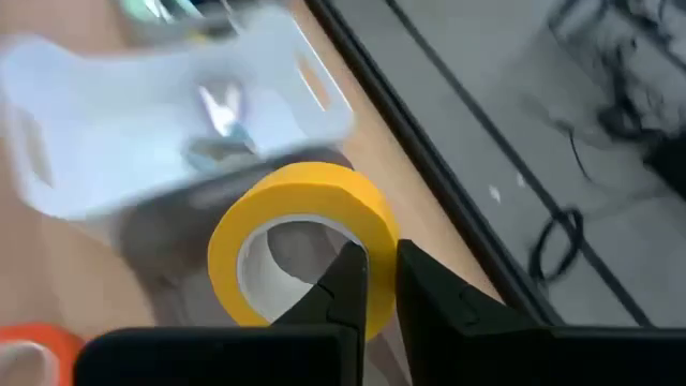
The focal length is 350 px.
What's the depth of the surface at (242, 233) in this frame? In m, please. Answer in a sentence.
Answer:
From the look of it, the surface at (242, 233) is 0.10 m from the camera.
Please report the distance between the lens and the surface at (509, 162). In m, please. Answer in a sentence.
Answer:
The surface at (509, 162) appears at a camera distance of 1.62 m.
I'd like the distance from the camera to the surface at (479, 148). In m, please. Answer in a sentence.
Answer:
The distance between the lens and the surface at (479, 148) is 1.62 m.
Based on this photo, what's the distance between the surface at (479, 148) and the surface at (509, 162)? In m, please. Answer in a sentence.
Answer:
The real-world distance between the surface at (479, 148) and the surface at (509, 162) is approximately 0.16 m.
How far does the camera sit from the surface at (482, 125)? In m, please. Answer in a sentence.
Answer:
The photo places the surface at (482, 125) at a depth of 1.70 m.
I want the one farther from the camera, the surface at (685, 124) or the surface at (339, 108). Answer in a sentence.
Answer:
Given the surface at (685, 124) and the surface at (339, 108), the farther one from the lens is the surface at (685, 124).
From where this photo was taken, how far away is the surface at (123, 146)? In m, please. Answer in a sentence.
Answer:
Seen from the camera, the surface at (123, 146) lies at a depth of 0.28 m.
